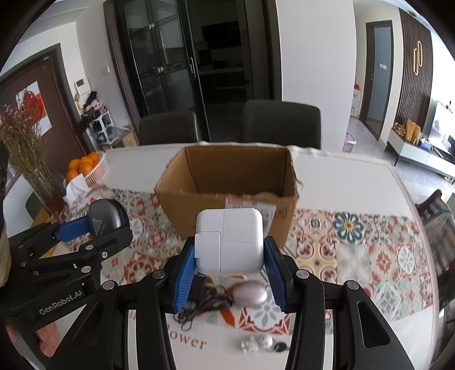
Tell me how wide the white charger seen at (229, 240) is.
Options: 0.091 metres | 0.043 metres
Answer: 0.043 metres
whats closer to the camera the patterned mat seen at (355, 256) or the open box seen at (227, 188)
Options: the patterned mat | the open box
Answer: the patterned mat
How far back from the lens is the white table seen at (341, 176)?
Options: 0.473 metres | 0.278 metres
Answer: 0.473 metres
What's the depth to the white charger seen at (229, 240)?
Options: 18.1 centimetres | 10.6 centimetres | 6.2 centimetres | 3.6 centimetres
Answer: 10.6 centimetres
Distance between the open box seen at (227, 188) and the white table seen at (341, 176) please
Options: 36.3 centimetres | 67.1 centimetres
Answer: 36.3 centimetres
